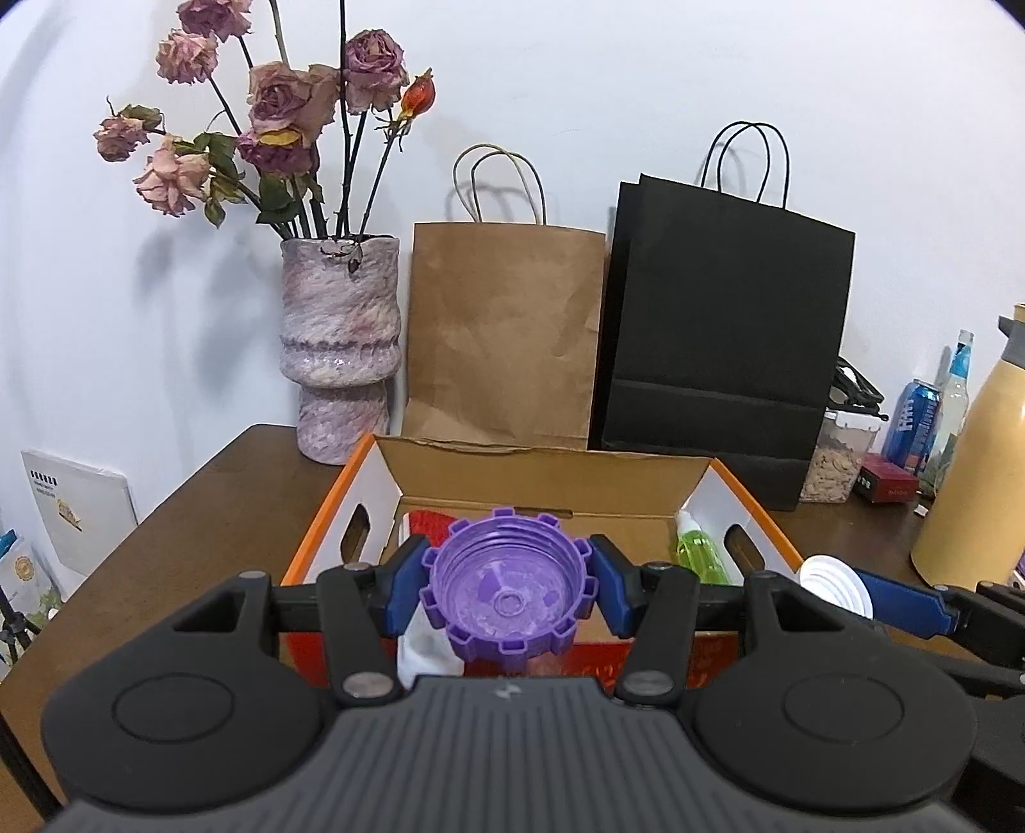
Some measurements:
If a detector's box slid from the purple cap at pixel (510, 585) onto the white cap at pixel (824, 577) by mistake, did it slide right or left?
Right
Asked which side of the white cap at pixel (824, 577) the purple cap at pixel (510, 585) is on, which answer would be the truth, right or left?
Left
